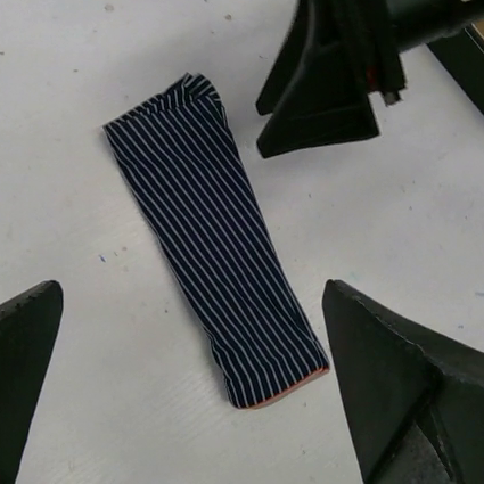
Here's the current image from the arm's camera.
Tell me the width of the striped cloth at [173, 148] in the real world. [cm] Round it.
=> 9
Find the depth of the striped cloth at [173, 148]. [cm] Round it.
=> 37
